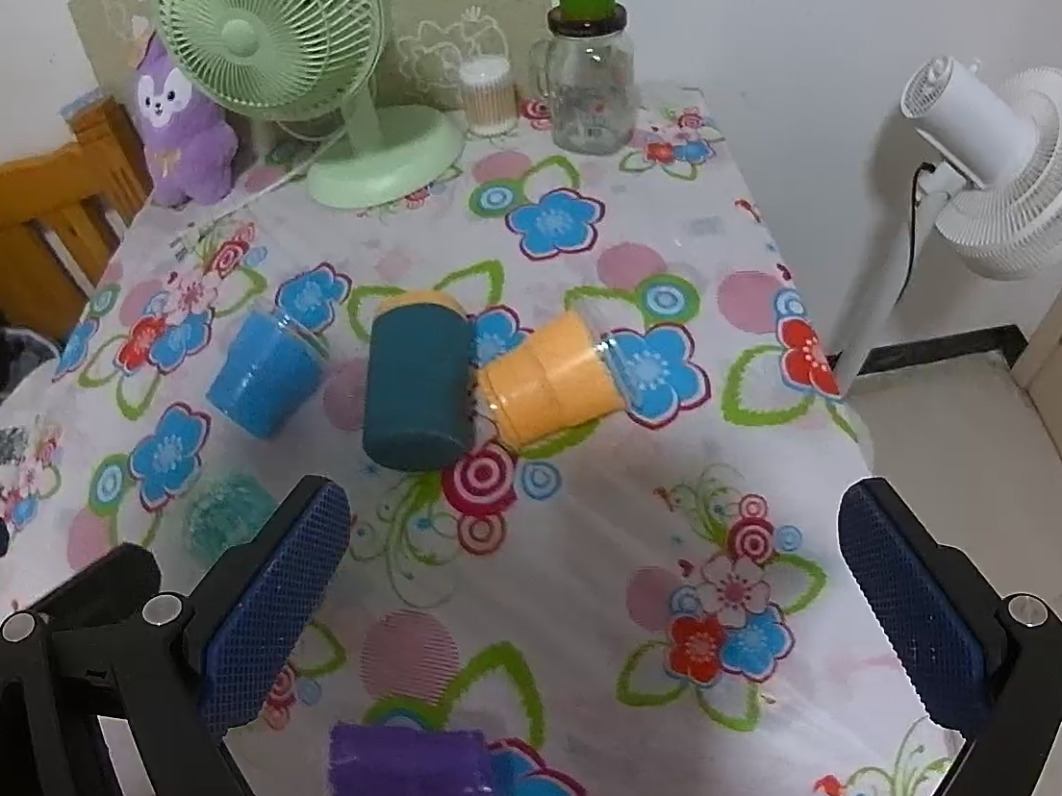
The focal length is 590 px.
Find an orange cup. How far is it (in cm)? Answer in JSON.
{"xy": [555, 378], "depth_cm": 32.9}
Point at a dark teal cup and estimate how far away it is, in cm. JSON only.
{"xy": [417, 385], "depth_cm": 33.6}
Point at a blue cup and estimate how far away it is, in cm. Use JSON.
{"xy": [264, 373], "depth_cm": 34.9}
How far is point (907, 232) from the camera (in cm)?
68.2
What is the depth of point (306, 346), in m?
0.36
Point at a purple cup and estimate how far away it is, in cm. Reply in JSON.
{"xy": [412, 782], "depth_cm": 18.4}
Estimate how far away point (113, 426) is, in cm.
37.8
